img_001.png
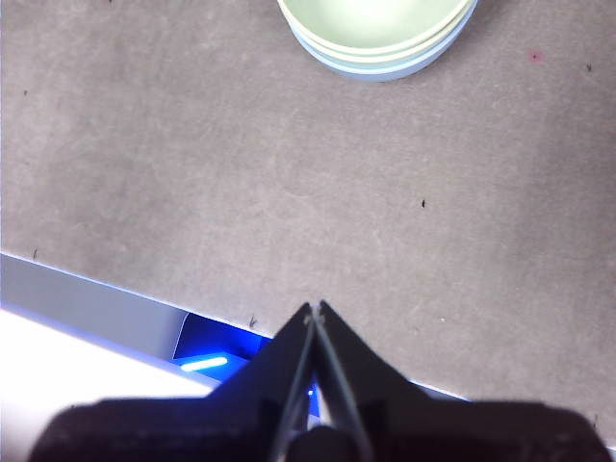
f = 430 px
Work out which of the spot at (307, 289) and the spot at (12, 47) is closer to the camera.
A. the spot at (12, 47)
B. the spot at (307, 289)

B

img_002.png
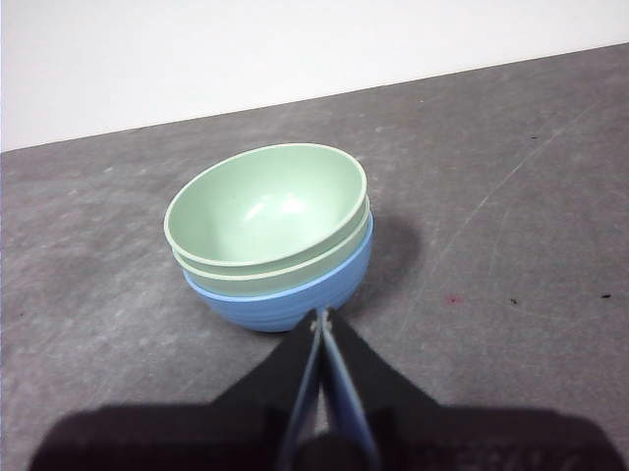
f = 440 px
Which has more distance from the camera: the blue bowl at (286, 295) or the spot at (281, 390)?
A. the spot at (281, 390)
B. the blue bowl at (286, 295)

B

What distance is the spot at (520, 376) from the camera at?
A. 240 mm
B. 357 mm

A

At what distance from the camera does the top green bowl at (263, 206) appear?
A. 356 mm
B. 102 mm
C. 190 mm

A

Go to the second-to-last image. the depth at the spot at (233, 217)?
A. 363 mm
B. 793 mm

A

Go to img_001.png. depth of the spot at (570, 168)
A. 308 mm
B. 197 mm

A

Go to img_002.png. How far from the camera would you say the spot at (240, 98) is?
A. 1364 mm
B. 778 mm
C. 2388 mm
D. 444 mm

B

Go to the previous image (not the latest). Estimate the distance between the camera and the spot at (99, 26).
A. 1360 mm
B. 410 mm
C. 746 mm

B

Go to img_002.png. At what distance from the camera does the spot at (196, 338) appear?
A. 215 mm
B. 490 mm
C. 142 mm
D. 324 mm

D

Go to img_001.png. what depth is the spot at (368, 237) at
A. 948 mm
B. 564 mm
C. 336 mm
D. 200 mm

C

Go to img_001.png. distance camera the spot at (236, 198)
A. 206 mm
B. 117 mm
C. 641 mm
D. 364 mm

D

